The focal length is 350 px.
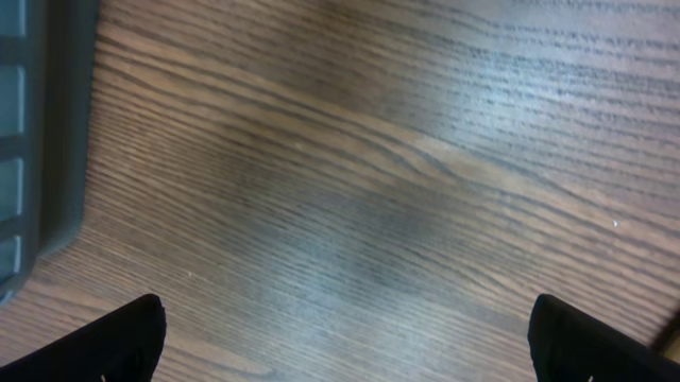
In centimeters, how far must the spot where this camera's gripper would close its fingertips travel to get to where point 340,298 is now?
9.5

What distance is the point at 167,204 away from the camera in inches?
7.36

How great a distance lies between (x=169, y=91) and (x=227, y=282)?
0.106 meters

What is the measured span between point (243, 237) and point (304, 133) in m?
0.066

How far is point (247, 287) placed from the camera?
0.194 metres

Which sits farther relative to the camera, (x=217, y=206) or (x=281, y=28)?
(x=217, y=206)

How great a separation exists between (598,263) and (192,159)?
205mm

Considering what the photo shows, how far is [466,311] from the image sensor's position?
0.583 ft

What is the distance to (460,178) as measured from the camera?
0.525 ft

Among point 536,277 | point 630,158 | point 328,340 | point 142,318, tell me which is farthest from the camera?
point 328,340

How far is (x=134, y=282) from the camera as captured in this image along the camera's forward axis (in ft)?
0.674

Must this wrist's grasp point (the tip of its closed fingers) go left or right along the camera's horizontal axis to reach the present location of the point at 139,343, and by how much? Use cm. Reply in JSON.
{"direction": "left", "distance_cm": 4.9}

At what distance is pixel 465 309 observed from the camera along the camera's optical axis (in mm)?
177

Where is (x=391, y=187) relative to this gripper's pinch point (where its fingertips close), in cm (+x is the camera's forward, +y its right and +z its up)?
(7.1, 2.5, 3.6)

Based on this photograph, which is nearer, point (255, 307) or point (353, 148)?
point (353, 148)

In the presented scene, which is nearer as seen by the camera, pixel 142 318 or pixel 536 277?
pixel 142 318

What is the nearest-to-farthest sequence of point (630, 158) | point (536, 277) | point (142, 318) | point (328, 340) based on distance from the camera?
point (142, 318) < point (630, 158) < point (536, 277) < point (328, 340)

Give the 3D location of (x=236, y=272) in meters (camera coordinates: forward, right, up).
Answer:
(0.192, -0.059, -0.045)

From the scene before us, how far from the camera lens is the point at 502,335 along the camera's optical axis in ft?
0.586

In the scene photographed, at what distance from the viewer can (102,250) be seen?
20.2 centimetres

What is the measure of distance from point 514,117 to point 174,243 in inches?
7.29

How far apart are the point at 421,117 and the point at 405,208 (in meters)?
0.044

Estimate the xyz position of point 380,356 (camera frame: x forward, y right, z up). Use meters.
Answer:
(0.193, 0.022, -0.092)

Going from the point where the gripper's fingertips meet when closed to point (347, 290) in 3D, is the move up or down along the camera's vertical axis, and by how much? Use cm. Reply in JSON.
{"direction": "down", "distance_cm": 1.9}

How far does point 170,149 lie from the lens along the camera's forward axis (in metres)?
0.178

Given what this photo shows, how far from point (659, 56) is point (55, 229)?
0.945ft

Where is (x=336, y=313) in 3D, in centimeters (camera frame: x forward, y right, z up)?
(19.0, -0.3, -6.7)
